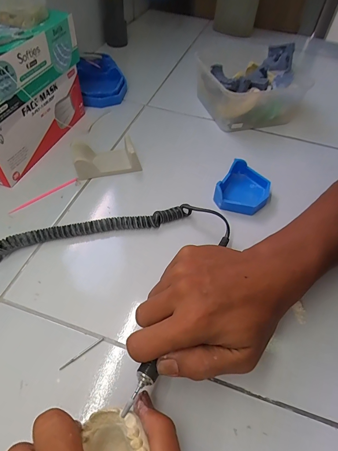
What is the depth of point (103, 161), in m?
0.40
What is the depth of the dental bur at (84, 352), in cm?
26.4
